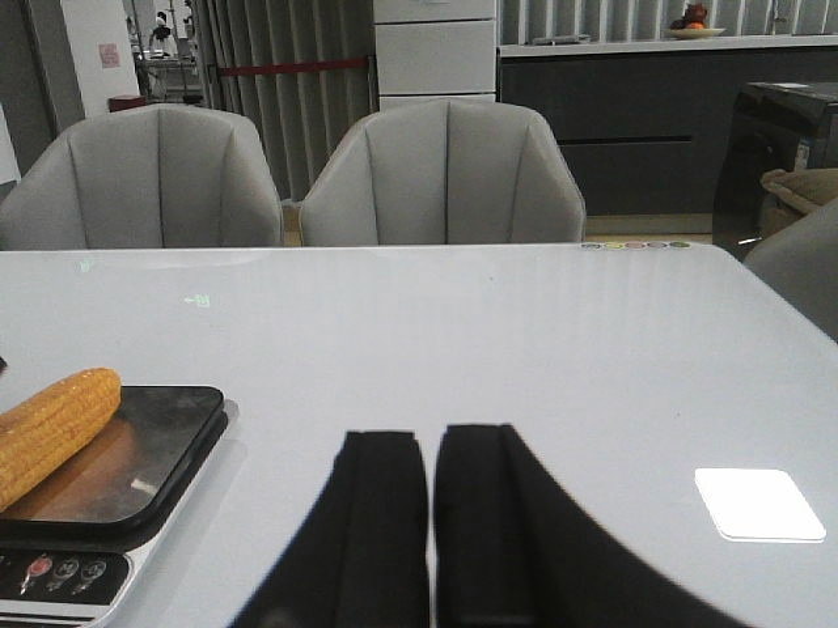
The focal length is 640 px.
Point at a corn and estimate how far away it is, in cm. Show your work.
Location: (53, 429)
Opposite edges: (24, 401), (71, 457)
Span in the image = √((71 - 24)² + (457 - 401)²) = 73 px
Actual span ≈ 4.4 cm
Distance from the camera = focal length × actual span / span in the image = 640 × 4.4 / 73 = 38.6 cm
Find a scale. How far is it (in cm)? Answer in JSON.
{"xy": [132, 472], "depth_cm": 37.9}
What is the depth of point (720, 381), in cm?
52.7
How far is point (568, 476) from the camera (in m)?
0.421
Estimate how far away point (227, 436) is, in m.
0.468
